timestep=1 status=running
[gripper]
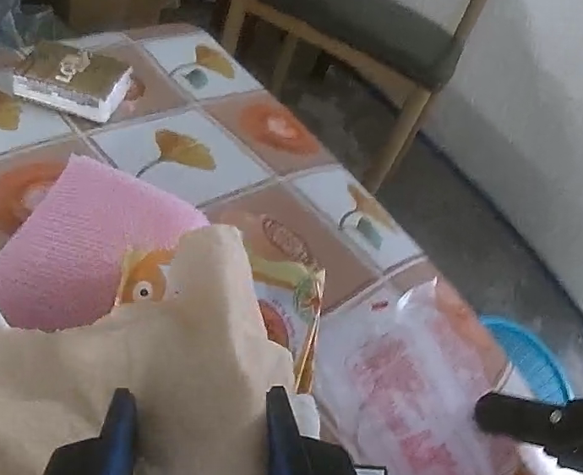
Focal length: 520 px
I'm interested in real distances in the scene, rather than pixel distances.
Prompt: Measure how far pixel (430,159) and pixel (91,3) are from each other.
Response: 1.0 m

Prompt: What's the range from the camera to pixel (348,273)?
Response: 0.3 m

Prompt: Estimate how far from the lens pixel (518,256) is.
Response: 1.3 m

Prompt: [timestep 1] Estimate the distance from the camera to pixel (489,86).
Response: 1.3 m

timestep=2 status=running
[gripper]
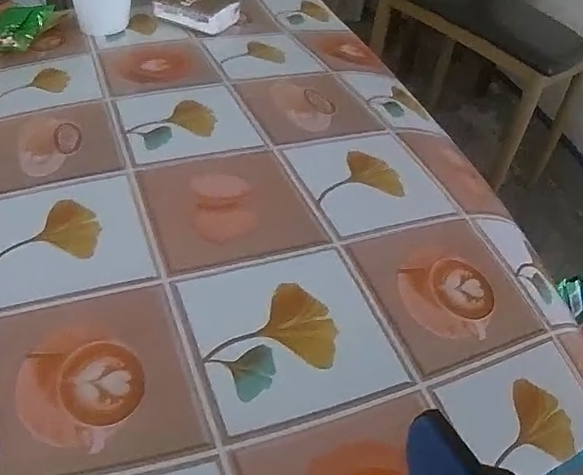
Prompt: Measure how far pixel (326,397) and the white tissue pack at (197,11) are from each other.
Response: 0.4 m

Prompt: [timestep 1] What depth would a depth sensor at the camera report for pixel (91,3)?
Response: 1.2 m

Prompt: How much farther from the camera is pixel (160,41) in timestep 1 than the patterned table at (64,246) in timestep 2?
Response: 0.2 m

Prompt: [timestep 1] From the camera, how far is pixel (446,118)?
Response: 1.4 m

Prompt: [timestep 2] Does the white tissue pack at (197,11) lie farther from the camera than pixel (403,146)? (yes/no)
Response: Yes

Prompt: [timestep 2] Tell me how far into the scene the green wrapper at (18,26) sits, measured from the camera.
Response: 0.4 m

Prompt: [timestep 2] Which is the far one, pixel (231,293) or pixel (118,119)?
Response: Pixel (118,119)

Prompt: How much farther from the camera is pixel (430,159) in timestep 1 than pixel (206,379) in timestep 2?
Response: 1.2 m

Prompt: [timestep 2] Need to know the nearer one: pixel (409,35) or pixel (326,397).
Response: Pixel (326,397)

